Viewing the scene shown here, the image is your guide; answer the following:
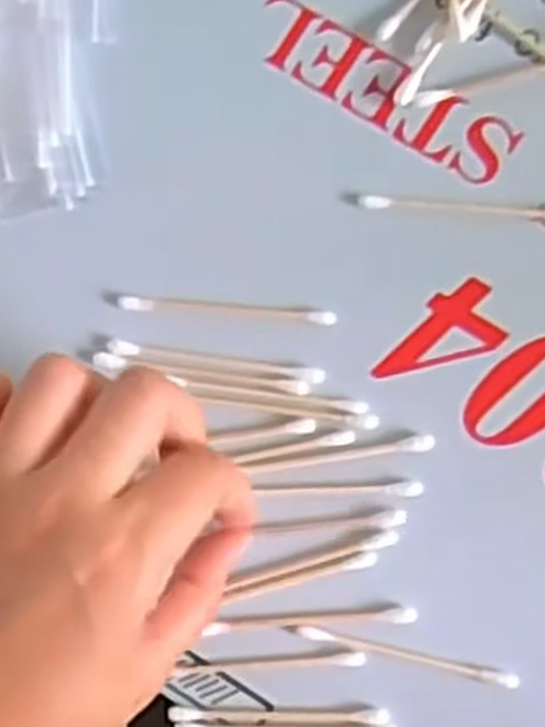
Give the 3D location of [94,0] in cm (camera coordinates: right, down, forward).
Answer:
(-6.1, -12.3, 38.0)

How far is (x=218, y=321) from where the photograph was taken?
0.37 meters

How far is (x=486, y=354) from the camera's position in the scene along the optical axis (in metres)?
0.36

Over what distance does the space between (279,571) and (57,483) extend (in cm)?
9.8

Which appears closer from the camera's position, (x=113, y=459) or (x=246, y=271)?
(x=113, y=459)

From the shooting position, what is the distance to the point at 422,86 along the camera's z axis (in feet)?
1.22

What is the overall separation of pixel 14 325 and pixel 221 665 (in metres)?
0.14

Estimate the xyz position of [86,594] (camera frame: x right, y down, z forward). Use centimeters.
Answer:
(-4.8, 6.0, 27.6)

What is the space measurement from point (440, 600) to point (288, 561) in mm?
51

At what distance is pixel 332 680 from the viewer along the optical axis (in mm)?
350

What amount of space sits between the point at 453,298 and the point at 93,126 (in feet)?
0.44

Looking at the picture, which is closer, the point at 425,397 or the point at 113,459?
the point at 113,459

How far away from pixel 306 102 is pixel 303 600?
0.17 meters

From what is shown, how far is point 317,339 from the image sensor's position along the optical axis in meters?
0.36

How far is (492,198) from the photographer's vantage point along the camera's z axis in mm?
369

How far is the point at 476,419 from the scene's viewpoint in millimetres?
359

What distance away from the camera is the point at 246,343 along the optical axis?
36.5 cm

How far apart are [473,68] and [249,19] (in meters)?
0.08

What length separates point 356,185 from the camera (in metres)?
0.37

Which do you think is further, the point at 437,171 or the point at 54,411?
the point at 437,171

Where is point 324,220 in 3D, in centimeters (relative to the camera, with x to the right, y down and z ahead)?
(1.7, -4.7, 36.9)
